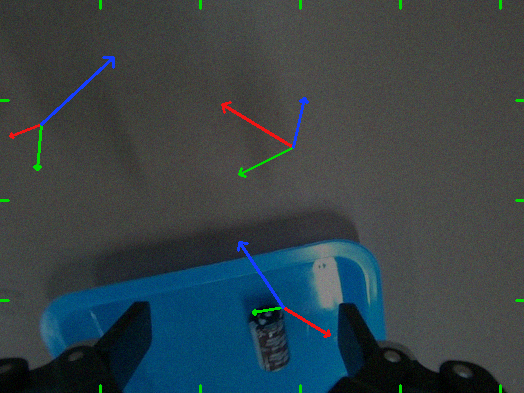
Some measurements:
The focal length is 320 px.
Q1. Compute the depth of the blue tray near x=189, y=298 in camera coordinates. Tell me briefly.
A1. Somewhere near 27.2 centimetres.

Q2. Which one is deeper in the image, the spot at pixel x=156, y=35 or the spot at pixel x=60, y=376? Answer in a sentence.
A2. That would be the spot at pixel x=156, y=35.

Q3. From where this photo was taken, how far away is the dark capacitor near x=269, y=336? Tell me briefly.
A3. Close to 25.3 centimetres.

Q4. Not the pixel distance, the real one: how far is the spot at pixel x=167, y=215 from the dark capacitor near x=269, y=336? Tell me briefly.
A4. approx 12.6 centimetres

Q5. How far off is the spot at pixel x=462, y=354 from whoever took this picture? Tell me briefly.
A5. Roughly 31.5 centimetres.

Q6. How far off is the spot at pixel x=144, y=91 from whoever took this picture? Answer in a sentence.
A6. It's about 21.9 centimetres away.

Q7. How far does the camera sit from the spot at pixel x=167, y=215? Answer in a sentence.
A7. Its depth is about 24.9 centimetres.

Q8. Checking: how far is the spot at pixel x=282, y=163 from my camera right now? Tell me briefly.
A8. Somewhere near 24.2 centimetres.

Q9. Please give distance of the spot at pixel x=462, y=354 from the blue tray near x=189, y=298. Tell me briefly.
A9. Just about 27.5 centimetres.

